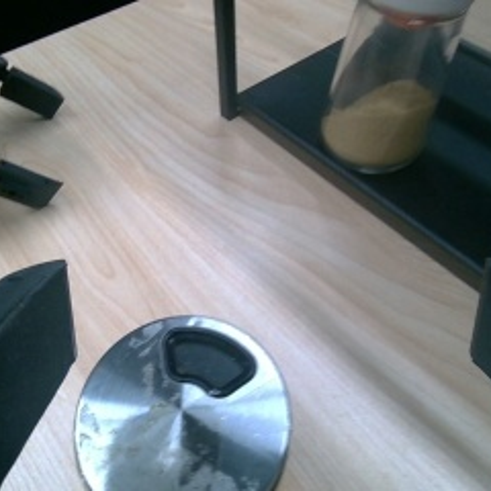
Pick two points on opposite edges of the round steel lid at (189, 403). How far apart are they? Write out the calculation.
Real span ≈ 5.0 cm
Edge pixels: (78, 403), (289, 403)
Span in pixels = 289 − 78 = 211 px
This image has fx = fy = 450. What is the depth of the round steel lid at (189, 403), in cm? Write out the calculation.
Distance = focal length × real span ÷ span in pixels = 450 × 5.0 ÷ 211 = 10.7 cm
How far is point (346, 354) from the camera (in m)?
0.217
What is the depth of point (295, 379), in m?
0.210
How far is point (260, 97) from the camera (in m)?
0.319
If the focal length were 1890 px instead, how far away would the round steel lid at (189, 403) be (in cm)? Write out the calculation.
Distance = focal length × real span ÷ span in pixels = 1890 × 5.0 ÷ 211 = 44.8 cm
